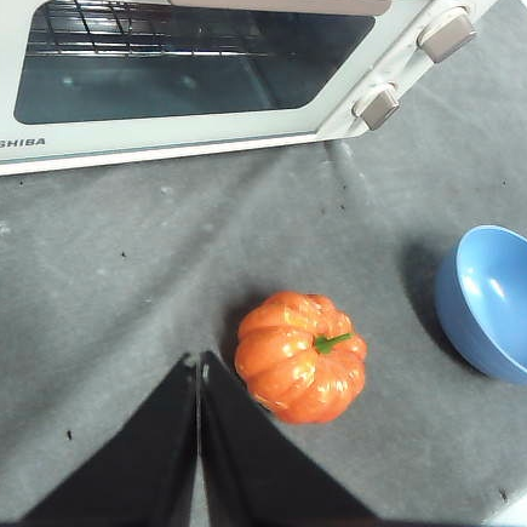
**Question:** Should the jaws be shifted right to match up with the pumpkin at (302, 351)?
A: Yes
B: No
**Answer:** A

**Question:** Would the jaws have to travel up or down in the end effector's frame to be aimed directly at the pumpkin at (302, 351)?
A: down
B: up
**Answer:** A

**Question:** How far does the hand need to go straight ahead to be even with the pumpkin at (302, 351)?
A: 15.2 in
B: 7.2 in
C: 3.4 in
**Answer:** B

